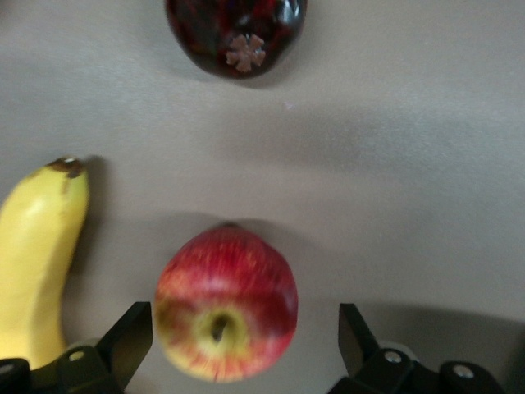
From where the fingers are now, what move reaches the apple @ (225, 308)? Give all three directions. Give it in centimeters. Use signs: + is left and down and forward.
[0.7, -1.7, -2.4]
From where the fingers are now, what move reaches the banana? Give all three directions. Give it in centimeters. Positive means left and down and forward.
[10.1, -5.6, -0.1]
